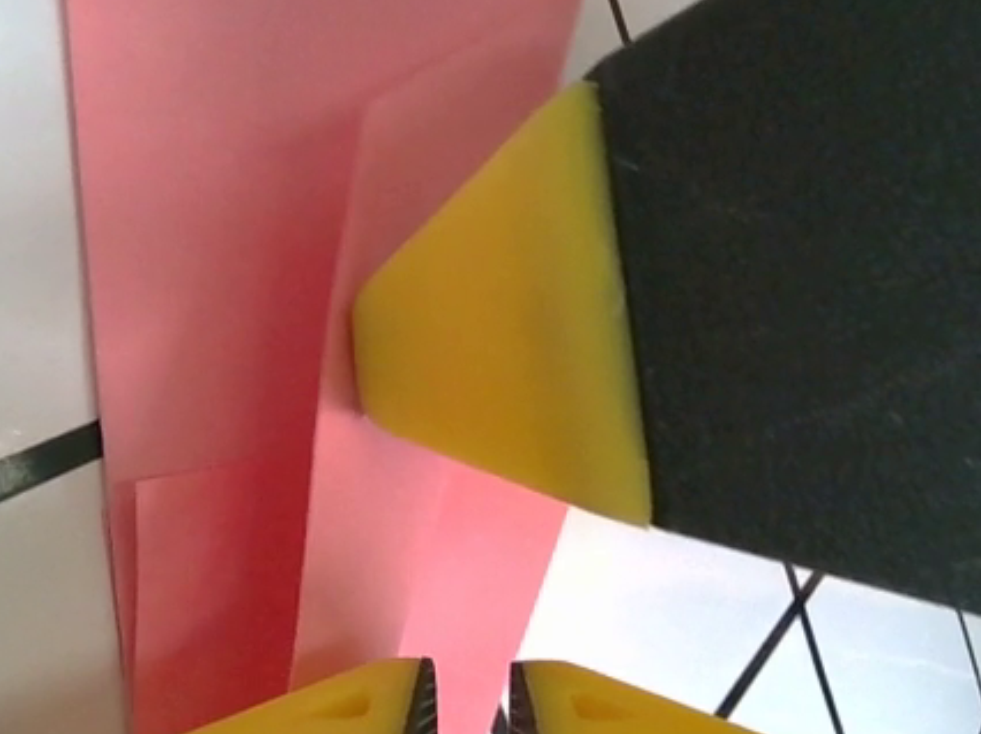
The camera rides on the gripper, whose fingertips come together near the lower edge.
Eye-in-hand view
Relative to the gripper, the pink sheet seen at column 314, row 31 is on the left.
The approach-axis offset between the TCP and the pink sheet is 0.07 m.
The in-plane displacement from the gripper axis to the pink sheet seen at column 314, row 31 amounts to 0.02 m to the left and 0.06 m up.
